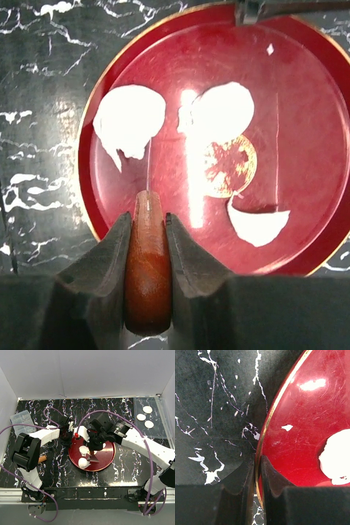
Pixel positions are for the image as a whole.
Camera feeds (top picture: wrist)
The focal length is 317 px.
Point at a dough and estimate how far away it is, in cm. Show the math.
Pixel: (128, 117)
Opposite edges: (108, 154), (146, 88)
Size in pixels = √((146 − 108)² + (154 − 88)²) = 76 px
True size ≈ 7.7 cm
Depth = focal length × true size ÷ size in pixels = 317 × 7.7 ÷ 76 = 32.1 cm
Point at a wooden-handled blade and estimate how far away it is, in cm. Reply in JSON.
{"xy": [148, 266], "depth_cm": 9.9}
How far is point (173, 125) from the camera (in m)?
0.322
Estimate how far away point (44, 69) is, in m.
0.310
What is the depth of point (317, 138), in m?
0.334
